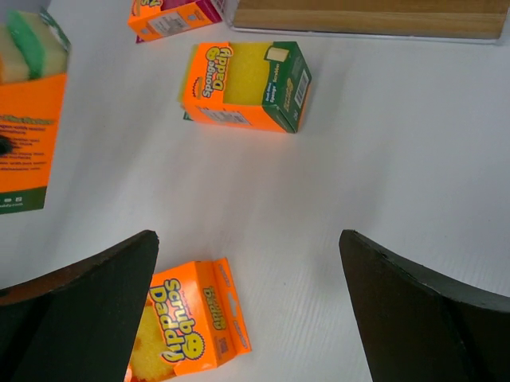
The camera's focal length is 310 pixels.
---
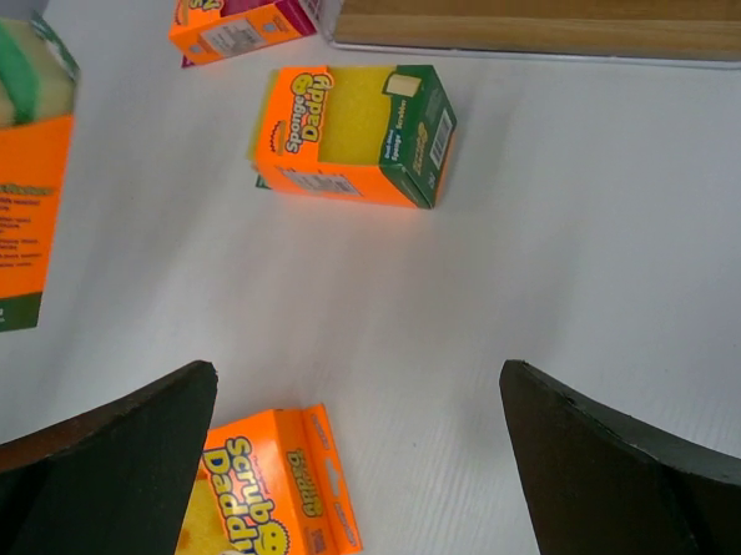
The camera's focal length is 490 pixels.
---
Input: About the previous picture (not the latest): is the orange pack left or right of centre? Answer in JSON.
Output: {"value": "left"}
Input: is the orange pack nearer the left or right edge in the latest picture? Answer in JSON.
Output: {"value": "left"}
